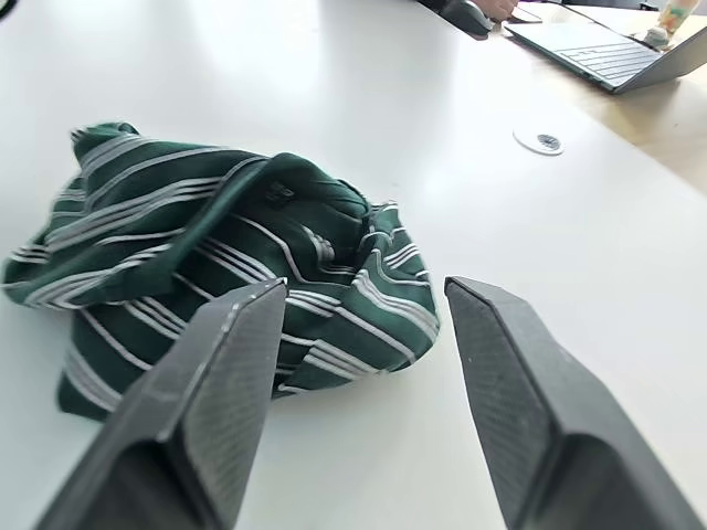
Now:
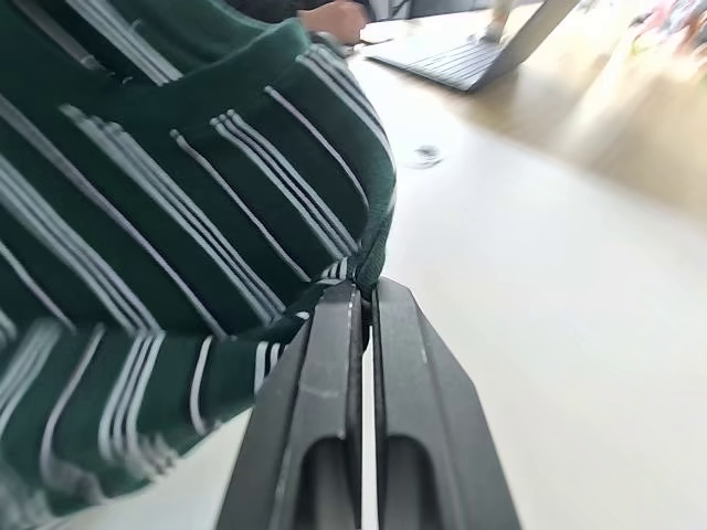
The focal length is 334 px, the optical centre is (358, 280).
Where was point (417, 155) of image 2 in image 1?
[537, 140]
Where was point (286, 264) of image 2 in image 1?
moved
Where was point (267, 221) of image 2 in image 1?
moved
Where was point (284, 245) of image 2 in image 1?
moved
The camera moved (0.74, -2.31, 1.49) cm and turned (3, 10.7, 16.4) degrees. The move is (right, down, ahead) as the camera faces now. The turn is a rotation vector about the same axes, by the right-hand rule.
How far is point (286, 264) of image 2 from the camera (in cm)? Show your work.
Same point in image 1: it moved, so can't triangulate
Estimated depth ≈ 14.0 cm
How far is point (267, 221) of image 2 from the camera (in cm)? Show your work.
Same point in image 1: it moved, so can't triangulate
Estimated depth ≈ 14.0 cm
